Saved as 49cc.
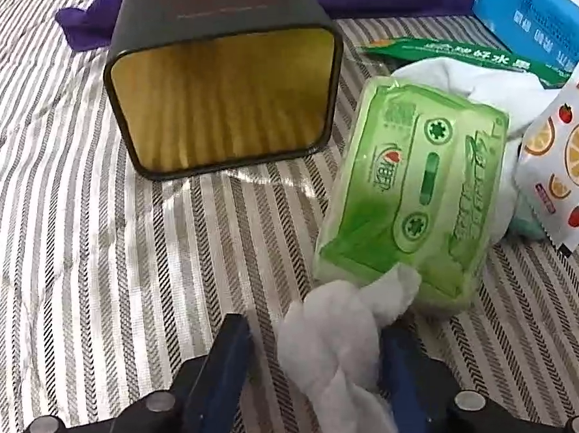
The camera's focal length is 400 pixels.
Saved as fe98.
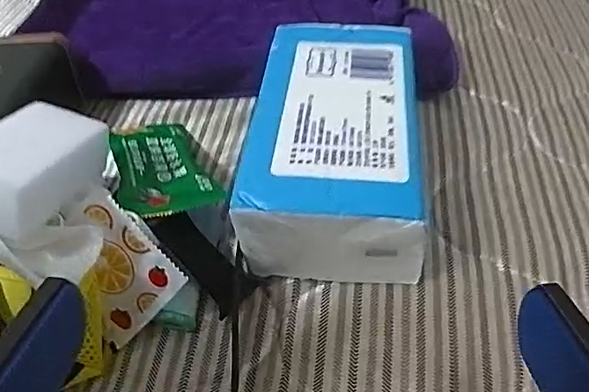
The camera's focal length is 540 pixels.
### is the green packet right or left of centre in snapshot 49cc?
right

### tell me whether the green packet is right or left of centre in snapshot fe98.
left

